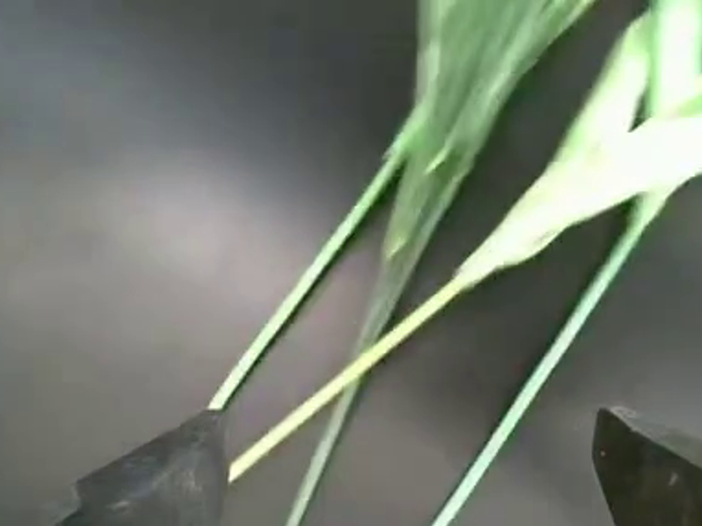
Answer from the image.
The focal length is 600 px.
Operator: The green stems seen at x=509, y=416, left or right of the fingertips, and how much? No need to be exact. Reply in plain English.
Robot: It comes to 4 centimeters to the right.
Operator: I need the approach-axis distance from the fingertips to the green stems seen at x=509, y=416. No need to be exact. Reply in plain English.
Robot: About 9 centimeters along the axis.
